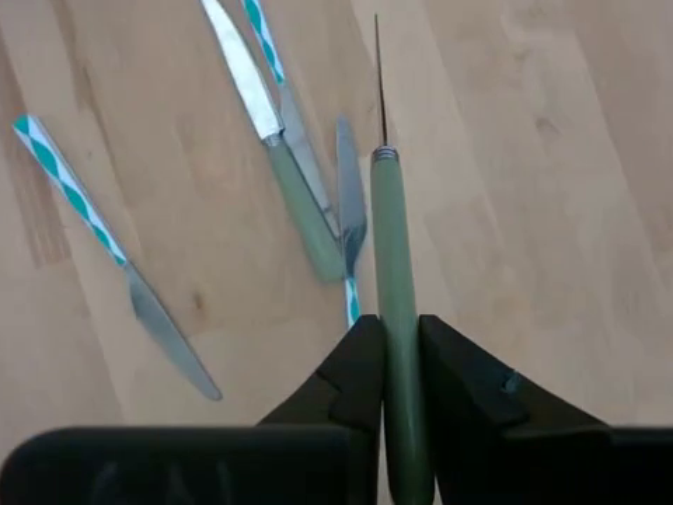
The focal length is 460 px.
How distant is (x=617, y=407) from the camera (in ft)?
0.95

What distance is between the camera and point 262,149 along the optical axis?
0.30 metres

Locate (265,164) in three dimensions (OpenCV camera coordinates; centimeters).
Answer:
(-4.7, -5.8, 30.4)

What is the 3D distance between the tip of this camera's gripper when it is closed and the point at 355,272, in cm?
19.0

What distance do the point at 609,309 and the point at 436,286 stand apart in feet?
0.38

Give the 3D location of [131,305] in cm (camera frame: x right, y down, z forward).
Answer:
(-13.5, 3.5, 30.4)

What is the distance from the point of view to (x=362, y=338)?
9.0cm

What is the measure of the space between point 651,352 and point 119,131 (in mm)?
383

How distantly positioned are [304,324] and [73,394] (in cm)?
16.0

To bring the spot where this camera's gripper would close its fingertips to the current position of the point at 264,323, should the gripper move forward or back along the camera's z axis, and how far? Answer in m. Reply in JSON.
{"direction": "forward", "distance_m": 0.192}

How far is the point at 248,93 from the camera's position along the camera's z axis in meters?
0.30

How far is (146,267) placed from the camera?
0.999 feet

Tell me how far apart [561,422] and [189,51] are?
0.32 metres

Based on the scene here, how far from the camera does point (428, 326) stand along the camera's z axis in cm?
9.7

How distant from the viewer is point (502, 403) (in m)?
0.06

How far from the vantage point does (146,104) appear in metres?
0.31

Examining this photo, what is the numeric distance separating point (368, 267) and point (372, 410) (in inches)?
9.32

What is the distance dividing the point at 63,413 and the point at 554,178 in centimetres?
36.0

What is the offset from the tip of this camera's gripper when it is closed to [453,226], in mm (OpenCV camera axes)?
(63, -36, 190)

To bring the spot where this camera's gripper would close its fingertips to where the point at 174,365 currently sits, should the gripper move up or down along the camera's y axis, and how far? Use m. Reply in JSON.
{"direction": "down", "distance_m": 0.055}

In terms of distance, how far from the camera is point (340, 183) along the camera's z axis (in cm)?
30.1

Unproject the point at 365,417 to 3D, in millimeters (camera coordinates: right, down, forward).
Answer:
(4, 22, 60)
